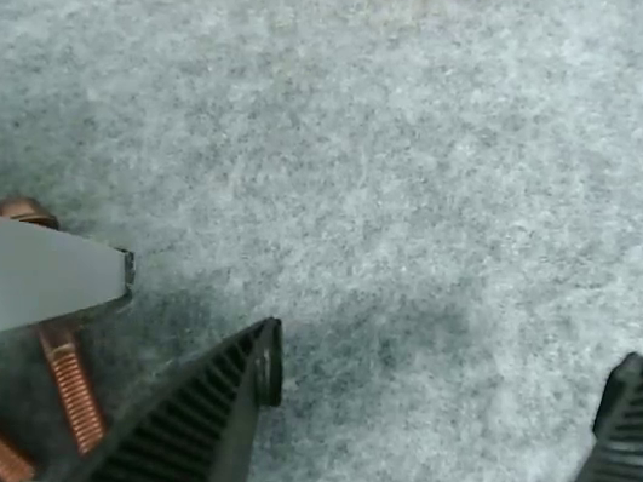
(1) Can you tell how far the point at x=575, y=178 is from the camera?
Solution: About 16.7 cm.
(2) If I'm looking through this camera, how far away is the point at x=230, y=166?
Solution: Around 16.6 cm.
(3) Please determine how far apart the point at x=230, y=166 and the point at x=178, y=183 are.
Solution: Looks like 1.6 cm.
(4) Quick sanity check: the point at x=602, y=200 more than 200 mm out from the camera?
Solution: No
